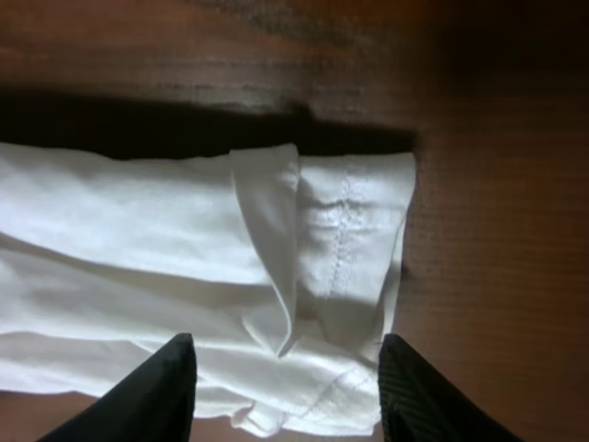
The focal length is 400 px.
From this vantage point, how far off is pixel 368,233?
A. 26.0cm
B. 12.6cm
B
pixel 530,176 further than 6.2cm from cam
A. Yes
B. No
A
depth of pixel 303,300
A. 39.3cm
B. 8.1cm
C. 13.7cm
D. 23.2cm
C
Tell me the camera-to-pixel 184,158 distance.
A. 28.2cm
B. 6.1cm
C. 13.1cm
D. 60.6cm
C
